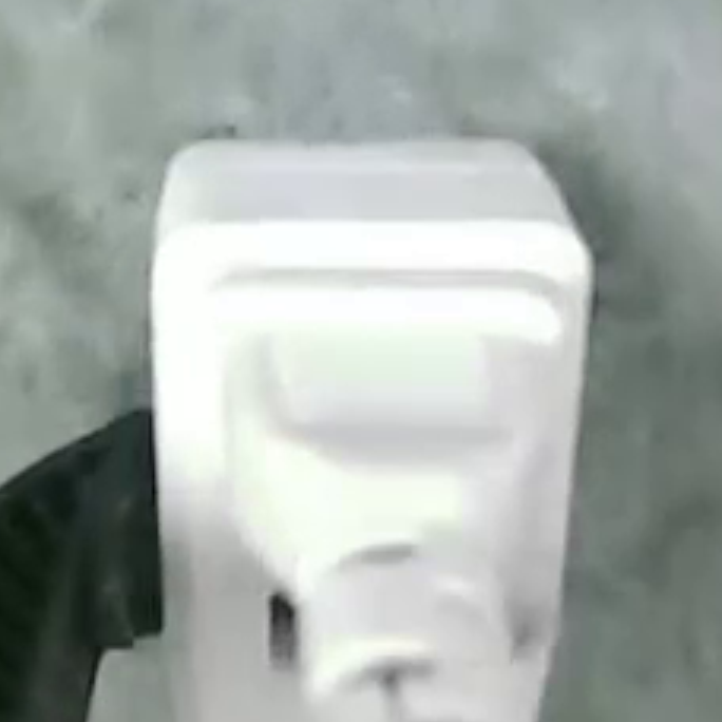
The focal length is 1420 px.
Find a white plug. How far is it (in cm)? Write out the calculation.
Position in the image: (368, 305)
Edge pixels: (162, 493), (567, 501)
Span in pixels = √((567 - 162)² + (501 - 493)²) = 405 px
Physical span ≈ 3.0 cm
Depth = focal length · physical span / span in pixels = 1420 · 3.0 / 405 = 10.5 cm
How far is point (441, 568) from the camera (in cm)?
9.2
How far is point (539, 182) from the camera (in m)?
0.104
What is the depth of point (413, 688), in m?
0.085
